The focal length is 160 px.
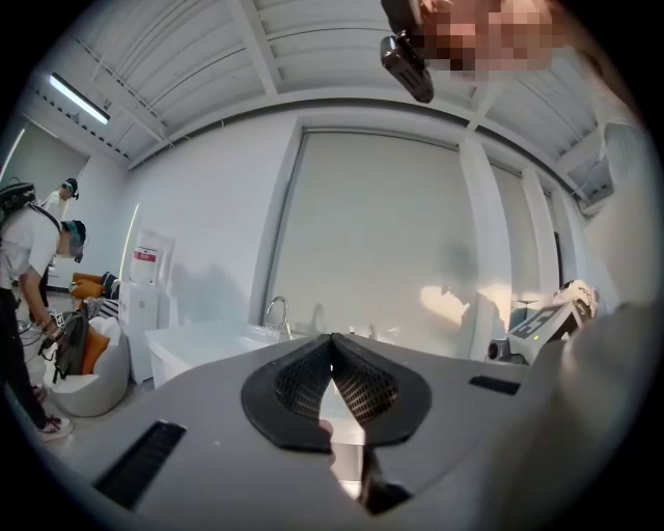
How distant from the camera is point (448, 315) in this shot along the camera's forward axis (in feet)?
2.94

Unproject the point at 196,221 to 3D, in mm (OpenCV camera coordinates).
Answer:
(-1098, -341, 1047)

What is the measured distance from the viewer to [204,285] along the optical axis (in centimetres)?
93.0

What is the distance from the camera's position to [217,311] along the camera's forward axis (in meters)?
0.88

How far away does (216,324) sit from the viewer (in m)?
0.78

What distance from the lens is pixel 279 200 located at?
1.09 metres

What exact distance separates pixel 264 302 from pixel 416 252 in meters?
1.10

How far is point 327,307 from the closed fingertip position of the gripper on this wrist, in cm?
89.2

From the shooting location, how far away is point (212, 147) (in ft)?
4.01

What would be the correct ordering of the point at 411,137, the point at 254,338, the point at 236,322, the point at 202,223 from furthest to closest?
the point at 411,137
the point at 202,223
the point at 236,322
the point at 254,338

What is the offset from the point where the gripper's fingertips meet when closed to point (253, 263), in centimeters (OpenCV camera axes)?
(-47.4, -4.4, 80.2)

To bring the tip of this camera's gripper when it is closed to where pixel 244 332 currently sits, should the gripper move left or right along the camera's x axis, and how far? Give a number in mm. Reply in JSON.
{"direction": "left", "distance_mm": 489}

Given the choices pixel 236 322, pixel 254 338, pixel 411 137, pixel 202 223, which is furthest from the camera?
pixel 411 137

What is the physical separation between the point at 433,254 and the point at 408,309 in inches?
16.75

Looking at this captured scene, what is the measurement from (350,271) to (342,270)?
48mm

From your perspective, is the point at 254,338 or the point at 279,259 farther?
the point at 279,259

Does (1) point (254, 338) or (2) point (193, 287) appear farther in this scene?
(2) point (193, 287)

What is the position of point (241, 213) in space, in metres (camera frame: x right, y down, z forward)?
(-0.621, -0.350, 0.995)

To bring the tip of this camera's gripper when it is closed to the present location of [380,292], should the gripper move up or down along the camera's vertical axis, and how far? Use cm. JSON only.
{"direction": "down", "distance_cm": 14.2}

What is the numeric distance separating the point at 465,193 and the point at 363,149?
981 mm

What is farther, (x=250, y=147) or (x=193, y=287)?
(x=250, y=147)

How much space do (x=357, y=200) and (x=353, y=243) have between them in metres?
0.33

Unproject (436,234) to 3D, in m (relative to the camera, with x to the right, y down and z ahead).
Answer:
(0.782, -0.202, 1.004)

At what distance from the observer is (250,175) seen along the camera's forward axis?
41.47 inches

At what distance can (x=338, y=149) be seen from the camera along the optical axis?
3.967 feet

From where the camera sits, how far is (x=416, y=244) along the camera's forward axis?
3.290 feet

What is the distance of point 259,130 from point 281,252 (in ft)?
4.12
